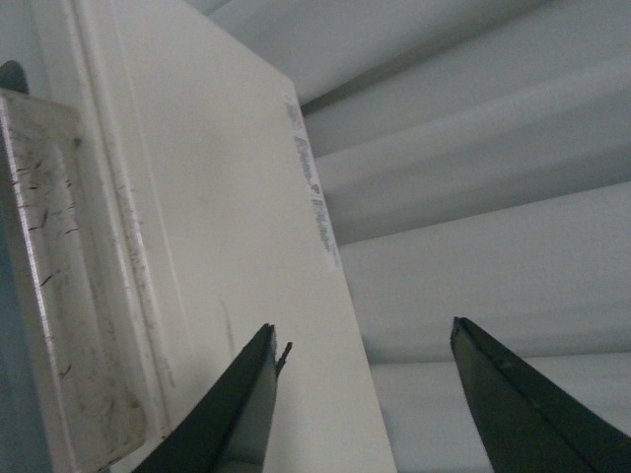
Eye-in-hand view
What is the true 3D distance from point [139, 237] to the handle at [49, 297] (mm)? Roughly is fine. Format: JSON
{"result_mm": 34}
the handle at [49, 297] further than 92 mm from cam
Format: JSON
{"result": true}
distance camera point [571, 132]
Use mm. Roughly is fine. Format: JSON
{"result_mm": 261}
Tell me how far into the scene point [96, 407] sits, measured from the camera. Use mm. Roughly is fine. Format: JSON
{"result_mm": 129}
